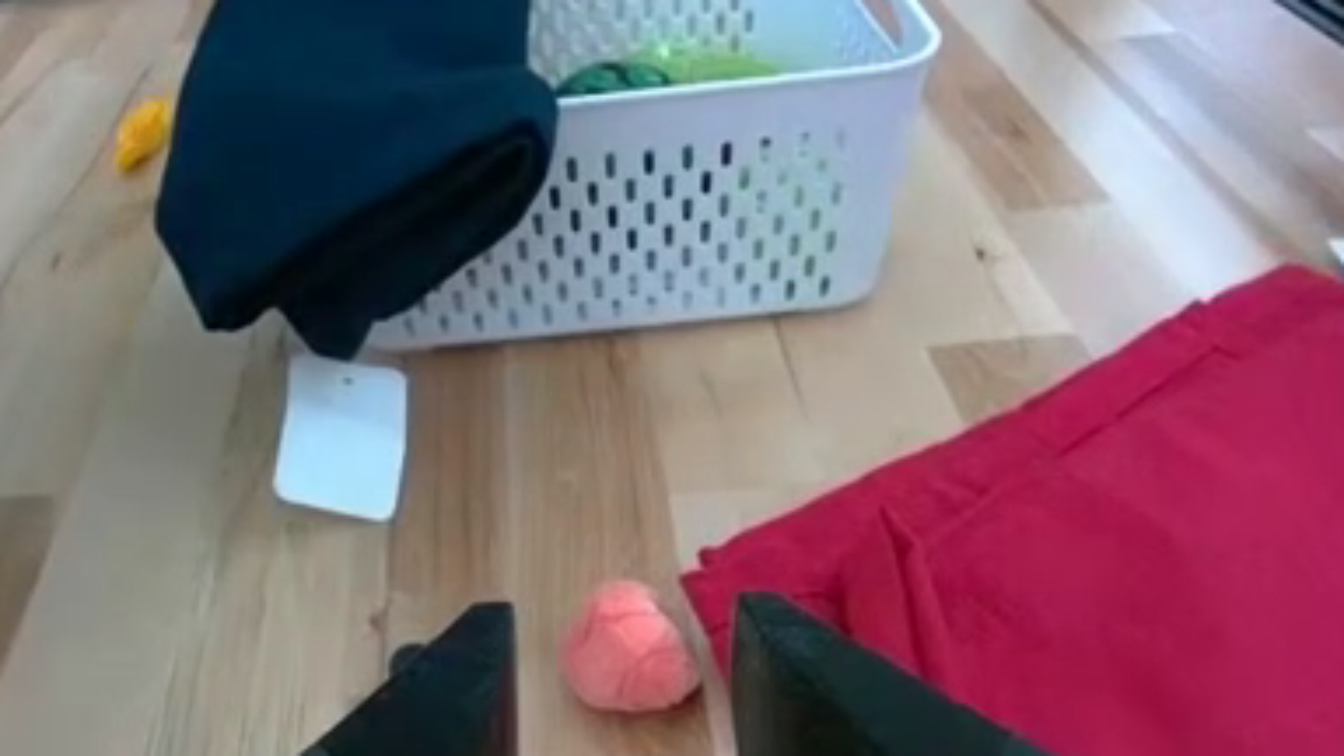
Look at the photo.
Q1. If someone accidentally deleted half the image and the small white tag at (341, 460) vanished, which half went, right or left?
Options: right | left
A1. left

Q2. With pixel columns counted from the left edge, is the centre column minus the small white tag at (341, 460)'s column positive or negative?
Options: negative | positive
A2. positive

Q3. Say the red cloth at (1244, 561) is blown leftward. Does it drift toward the middle or the edge of the image?
Options: the middle | the edge
A3. the middle

